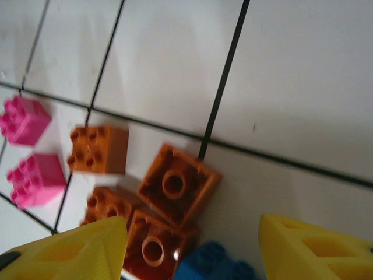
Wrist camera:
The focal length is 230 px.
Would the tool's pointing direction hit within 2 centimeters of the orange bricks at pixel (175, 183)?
yes
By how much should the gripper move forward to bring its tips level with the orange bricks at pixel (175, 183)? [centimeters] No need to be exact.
roughly 3 centimeters
